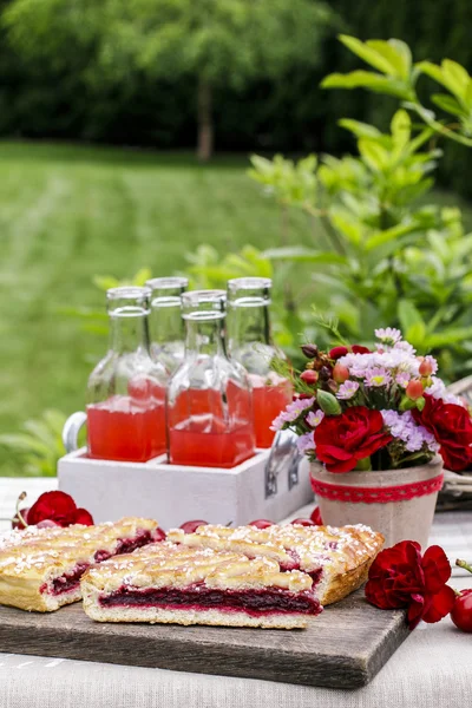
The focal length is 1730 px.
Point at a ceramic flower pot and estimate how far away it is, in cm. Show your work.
Pixel: (381, 499)
Endpoints: (315, 493), (434, 503)
Span in the image = √((434 - 315)² + (503 - 493)²) = 119 px
True span ≈ 9.5 cm
Distance from the camera = focal length × true span / span in the image = 1730 × 9.5 / 119 = 138.1 cm
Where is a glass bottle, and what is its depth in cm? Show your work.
Pixel: (126, 386)
Endpoints: (125, 459), (129, 287)
Span in the image = √((129 - 125)² + (459 - 287)²) = 172 px
True span ≈ 15.0 cm
Distance from the camera = focal length × true span / span in the image = 1730 × 15.0 / 172 = 150.9 cm
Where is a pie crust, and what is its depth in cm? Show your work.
Pixel: (233, 577)
Endpoints: (84, 594), (372, 561)
Span in the image = √((372 - 84)² + (594 - 561)²) = 290 px
True span ≈ 20.4 cm
Distance from the camera = focal length × true span / span in the image = 1730 × 20.4 / 290 = 121.7 cm
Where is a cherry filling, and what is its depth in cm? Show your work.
Pixel: (215, 598)
Endpoints: (99, 598), (319, 603)
Span in the image = √((319 - 99)² + (603 - 598)²) = 220 px
True span ≈ 15.3 cm
Distance from the camera = focal length × true span / span in the image = 1730 × 15.3 / 220 = 120.3 cm
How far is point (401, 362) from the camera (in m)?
1.352
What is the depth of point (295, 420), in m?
1.366
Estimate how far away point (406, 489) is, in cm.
136.6
